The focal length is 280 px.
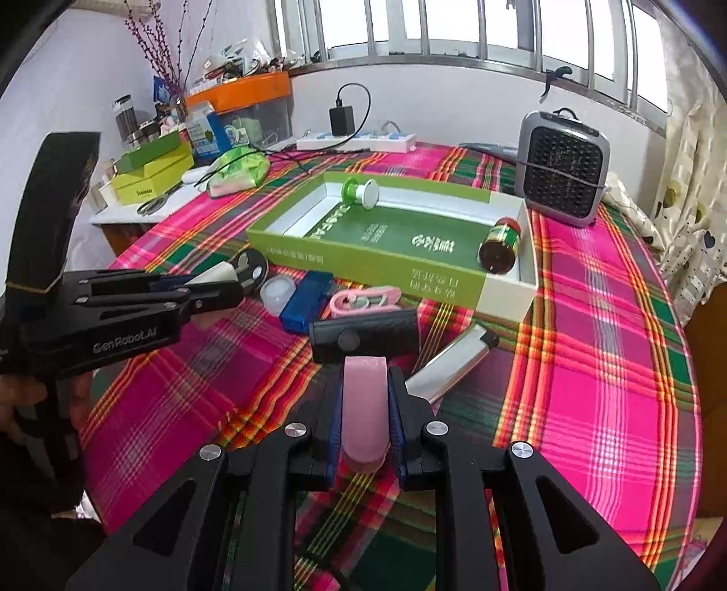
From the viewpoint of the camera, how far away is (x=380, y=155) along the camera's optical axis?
45.7cm

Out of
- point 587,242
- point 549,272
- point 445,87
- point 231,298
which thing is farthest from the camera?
point 445,87

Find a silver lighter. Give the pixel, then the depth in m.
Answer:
(455, 359), 0.154 m

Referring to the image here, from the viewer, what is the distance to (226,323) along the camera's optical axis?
0.202m

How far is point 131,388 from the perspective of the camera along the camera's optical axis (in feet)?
0.525

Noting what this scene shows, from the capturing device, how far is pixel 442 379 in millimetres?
147

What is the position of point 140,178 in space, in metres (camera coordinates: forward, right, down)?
(0.454, -0.521, -0.299)

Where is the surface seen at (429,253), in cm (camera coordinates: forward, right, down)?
(23.6, 5.9, -4.5)

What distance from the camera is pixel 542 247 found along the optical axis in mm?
238

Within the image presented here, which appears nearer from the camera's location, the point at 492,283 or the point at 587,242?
the point at 492,283

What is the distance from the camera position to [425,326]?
0.186 m

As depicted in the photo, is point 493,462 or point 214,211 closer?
point 493,462

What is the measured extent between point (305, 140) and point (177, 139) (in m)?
0.316

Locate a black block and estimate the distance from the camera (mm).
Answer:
[364, 337], 160 mm

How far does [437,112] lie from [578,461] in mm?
713

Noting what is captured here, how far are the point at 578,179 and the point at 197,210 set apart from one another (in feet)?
1.740

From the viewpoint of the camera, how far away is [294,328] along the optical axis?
184mm

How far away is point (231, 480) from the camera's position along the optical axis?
0.061 metres

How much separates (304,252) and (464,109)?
594 mm
